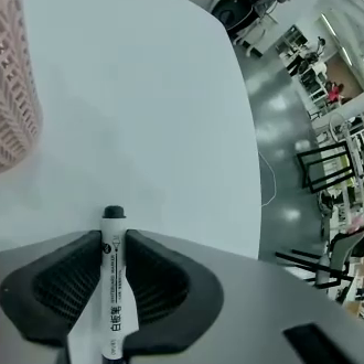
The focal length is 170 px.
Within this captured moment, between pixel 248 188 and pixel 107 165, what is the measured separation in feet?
0.57

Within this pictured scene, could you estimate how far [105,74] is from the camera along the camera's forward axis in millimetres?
134

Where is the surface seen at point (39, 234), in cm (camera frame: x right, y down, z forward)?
(-10.1, 4.6, 9.5)

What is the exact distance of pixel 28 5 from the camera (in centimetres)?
7.9

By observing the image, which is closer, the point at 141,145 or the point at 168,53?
the point at 141,145

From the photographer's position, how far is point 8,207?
0.07 meters

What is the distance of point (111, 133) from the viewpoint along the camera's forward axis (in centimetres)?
12.9

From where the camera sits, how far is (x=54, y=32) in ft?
0.34

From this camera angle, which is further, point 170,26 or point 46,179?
point 170,26

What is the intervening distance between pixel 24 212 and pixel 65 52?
0.16m

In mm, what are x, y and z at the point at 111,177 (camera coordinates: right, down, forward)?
(-54, -3, 124)

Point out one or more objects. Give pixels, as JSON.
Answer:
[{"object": "marker", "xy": [111, 305]}]

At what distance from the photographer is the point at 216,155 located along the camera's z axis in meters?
0.20

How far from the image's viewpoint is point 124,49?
0.15 metres

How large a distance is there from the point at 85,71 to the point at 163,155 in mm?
116

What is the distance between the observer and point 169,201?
0.497 ft

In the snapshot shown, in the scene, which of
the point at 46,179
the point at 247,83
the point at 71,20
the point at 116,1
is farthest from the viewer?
the point at 247,83

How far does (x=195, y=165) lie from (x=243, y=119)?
131 mm
